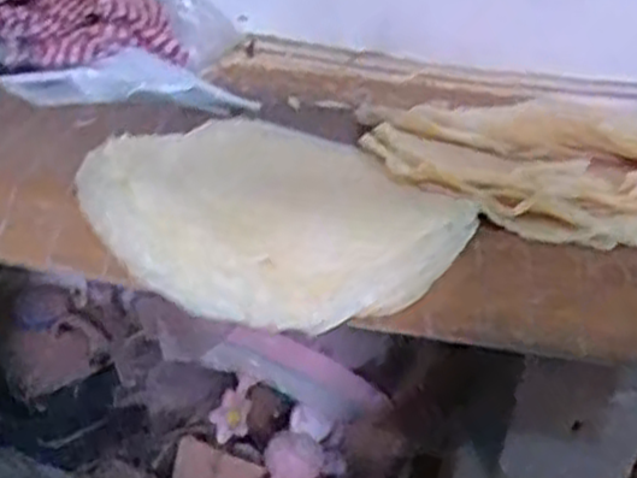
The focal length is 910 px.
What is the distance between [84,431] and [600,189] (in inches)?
41.25

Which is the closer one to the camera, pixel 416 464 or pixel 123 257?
pixel 123 257

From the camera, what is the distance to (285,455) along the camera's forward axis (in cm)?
149.6

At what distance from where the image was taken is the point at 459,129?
3.900ft

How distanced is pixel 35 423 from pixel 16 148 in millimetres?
698

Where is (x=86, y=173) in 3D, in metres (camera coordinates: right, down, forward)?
(-0.224, -0.063, 0.868)

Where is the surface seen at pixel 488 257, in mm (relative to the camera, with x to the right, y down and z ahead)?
(165, 17, 901)

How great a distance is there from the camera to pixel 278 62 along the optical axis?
62.93 inches

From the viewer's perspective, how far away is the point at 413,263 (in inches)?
33.81

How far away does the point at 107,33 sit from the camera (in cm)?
140.6

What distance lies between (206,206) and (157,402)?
931mm

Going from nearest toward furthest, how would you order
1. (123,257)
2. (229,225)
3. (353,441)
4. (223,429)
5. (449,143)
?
(123,257) < (229,225) < (449,143) < (223,429) < (353,441)

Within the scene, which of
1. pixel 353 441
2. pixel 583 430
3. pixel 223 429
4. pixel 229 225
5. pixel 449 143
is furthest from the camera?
pixel 353 441

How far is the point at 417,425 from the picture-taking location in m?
1.613

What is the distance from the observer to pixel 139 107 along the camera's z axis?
1242mm

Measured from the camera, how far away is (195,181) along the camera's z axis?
3.009 feet

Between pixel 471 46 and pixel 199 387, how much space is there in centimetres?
82.0

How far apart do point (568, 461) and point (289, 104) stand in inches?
25.72

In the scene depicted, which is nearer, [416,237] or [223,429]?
[416,237]

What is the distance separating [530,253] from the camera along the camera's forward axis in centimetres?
91.9

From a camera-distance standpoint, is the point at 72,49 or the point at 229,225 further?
the point at 72,49

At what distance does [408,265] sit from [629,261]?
0.795ft

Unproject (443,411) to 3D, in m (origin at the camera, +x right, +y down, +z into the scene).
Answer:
(0.220, 0.303, 1.630)
